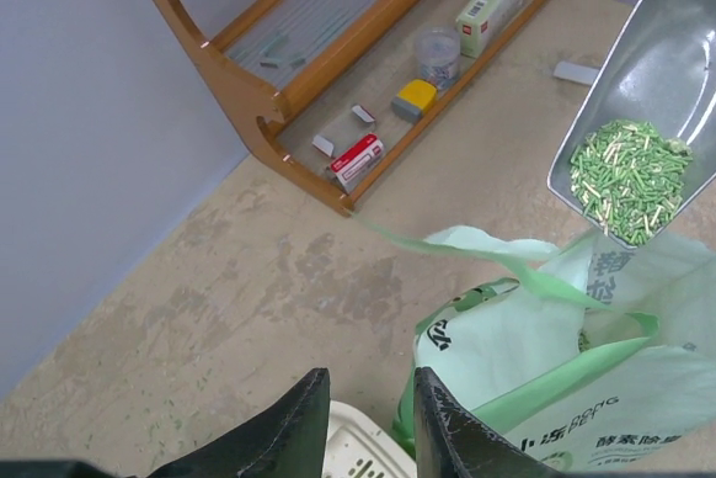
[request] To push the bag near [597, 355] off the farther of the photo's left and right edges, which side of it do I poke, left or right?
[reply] right
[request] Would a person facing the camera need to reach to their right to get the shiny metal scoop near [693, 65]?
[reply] no
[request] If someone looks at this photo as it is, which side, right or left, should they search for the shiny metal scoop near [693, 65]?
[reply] right
